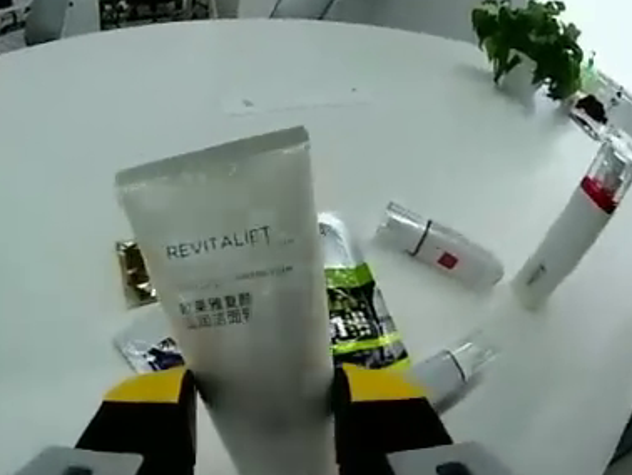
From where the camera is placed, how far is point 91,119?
0.378 metres

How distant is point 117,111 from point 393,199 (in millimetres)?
373

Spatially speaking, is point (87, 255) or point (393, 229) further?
point (393, 229)

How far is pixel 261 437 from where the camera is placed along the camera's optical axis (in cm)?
11.0

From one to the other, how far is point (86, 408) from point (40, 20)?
2019 mm

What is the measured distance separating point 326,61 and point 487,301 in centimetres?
58.5

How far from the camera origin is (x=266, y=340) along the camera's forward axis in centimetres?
9.8

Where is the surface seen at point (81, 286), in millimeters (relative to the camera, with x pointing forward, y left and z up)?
(221, 173, -41)

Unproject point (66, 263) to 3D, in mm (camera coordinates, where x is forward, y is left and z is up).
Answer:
(230, 197, -25)

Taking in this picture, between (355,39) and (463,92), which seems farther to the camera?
(355,39)

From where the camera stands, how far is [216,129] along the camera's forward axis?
15.92 inches

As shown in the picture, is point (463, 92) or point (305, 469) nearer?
point (305, 469)

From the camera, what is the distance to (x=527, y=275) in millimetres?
294

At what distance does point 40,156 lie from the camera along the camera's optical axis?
30.9cm

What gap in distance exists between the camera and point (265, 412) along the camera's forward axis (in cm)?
10.7

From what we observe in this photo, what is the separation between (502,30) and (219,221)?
3.429ft

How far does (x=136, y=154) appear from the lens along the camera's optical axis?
343 mm

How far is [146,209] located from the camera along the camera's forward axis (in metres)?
0.082

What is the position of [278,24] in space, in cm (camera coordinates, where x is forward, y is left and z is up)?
(87.4, 8.8, 60.6)

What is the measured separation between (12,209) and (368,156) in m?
0.404

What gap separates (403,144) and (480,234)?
174 millimetres

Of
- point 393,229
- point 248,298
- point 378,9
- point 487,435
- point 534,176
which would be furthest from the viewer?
point 378,9

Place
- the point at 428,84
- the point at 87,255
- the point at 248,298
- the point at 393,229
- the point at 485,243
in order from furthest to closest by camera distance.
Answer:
the point at 428,84
the point at 485,243
the point at 393,229
the point at 87,255
the point at 248,298
